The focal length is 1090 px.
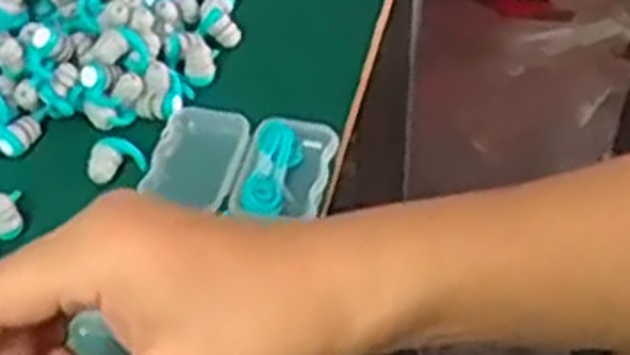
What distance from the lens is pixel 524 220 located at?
1.107 feet

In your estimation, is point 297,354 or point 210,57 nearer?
point 297,354

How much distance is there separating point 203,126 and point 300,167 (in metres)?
0.050

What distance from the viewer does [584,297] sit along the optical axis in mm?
341

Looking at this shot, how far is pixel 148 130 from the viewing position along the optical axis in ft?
1.593

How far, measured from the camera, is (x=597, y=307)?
0.345 metres

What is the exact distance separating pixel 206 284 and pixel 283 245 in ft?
0.088

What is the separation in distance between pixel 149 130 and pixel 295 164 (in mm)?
70

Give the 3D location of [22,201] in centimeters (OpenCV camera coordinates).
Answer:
(-12.6, 1.0, 46.3)

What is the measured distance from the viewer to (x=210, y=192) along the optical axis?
45.9 cm

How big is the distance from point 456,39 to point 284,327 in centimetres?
64.5

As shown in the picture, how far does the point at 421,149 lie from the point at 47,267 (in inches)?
29.56

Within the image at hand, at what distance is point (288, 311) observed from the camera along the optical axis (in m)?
0.300

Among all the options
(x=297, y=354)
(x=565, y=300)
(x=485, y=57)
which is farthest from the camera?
(x=485, y=57)

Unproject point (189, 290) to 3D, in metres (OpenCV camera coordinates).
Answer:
(-0.034, 0.031, 0.296)

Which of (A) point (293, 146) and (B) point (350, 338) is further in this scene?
(A) point (293, 146)

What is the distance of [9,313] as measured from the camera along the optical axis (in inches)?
11.84

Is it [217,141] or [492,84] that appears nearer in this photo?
[217,141]

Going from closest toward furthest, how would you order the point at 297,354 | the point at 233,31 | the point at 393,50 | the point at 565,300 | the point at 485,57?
the point at 297,354 < the point at 565,300 < the point at 233,31 < the point at 393,50 < the point at 485,57

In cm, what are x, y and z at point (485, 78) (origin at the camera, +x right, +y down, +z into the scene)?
(14.3, -8.3, 93.5)

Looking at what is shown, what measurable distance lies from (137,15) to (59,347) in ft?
0.661

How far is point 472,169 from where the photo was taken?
3.363ft

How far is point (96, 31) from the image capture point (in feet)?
1.617
